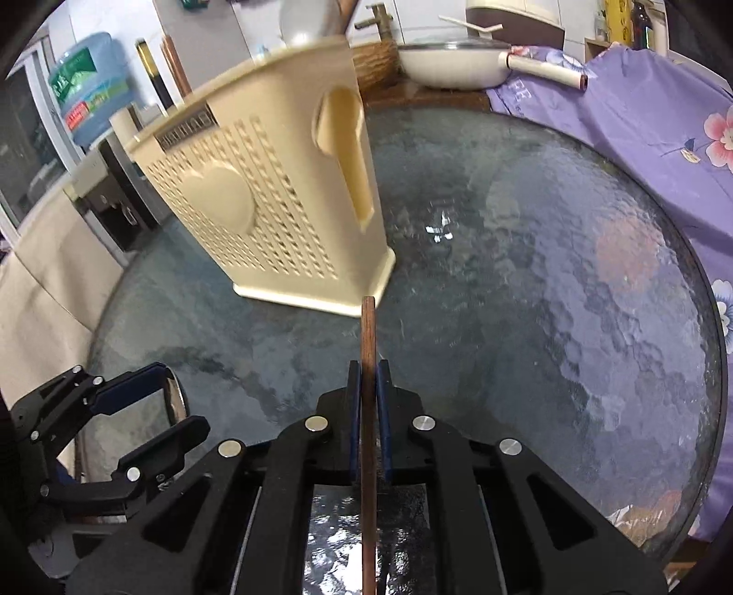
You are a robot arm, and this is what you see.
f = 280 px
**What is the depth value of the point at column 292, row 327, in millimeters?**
Close to 196 millimeters.

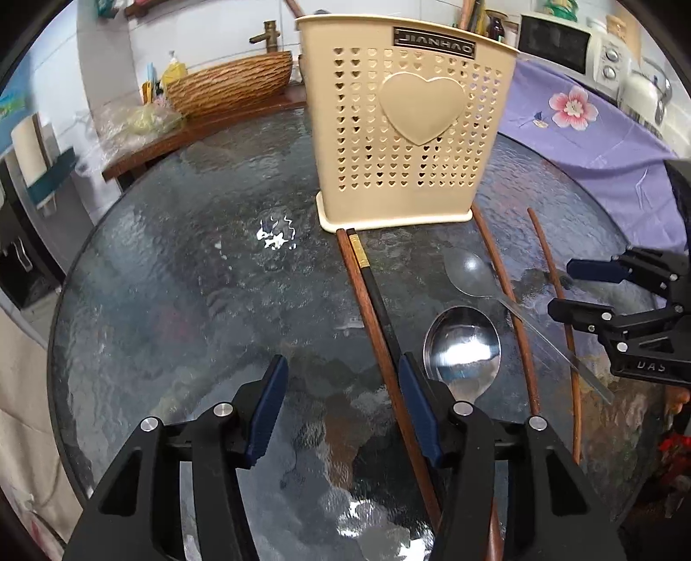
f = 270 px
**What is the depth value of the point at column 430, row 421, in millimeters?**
Close to 72 millimeters.

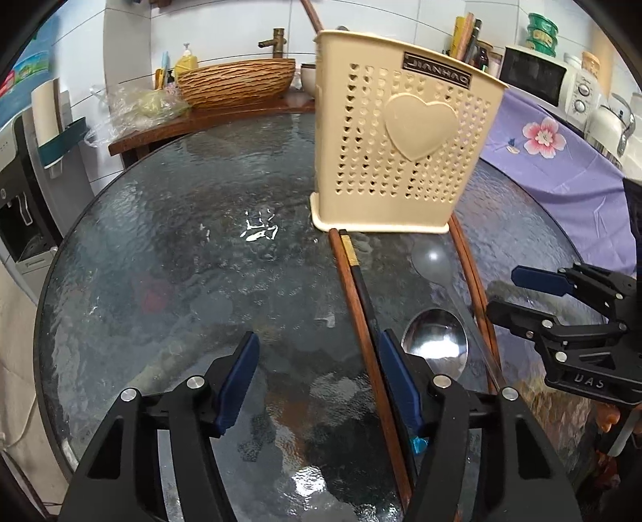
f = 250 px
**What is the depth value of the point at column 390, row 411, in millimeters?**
Close to 110 millimeters.

